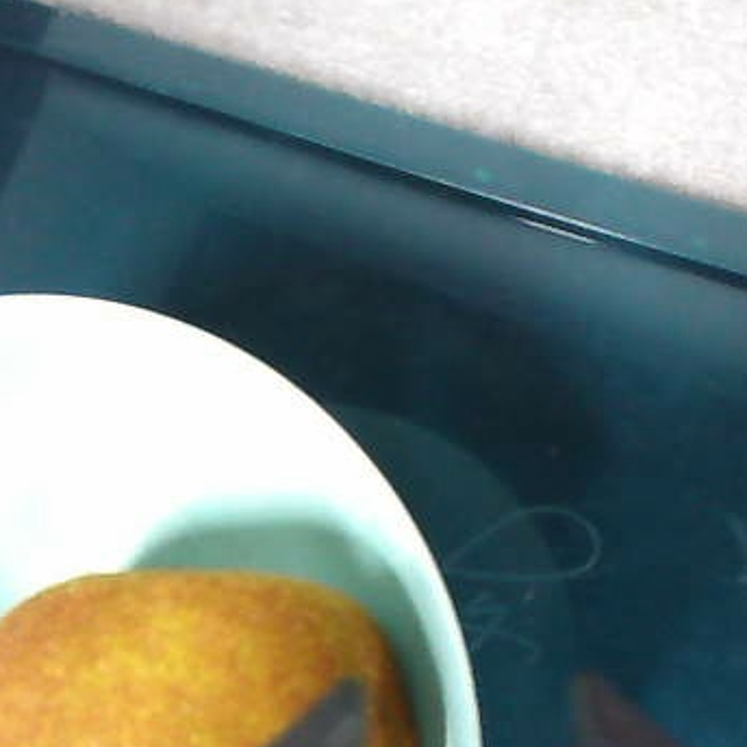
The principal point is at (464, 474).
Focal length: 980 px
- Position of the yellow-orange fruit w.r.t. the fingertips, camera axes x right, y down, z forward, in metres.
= (-0.043, 0.005, 0.005)
